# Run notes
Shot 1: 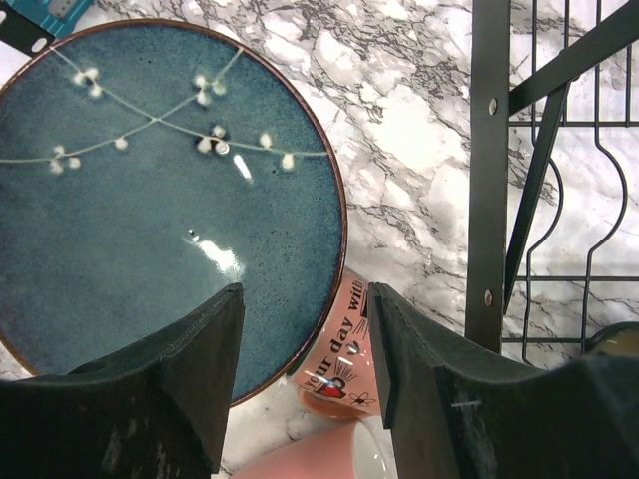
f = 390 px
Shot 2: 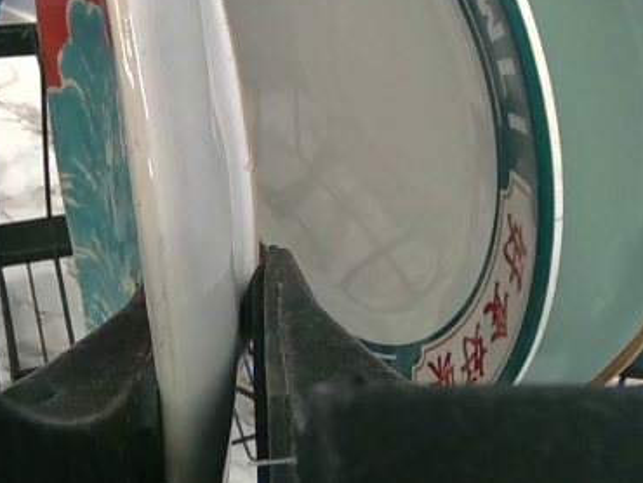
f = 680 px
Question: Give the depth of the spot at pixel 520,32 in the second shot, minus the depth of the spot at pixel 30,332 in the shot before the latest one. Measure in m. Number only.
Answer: -0.092

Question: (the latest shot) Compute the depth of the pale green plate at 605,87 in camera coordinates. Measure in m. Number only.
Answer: 0.170

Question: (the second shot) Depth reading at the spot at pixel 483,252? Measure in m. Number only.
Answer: 0.168

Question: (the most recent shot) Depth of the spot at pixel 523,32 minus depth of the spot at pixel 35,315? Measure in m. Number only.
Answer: -0.328

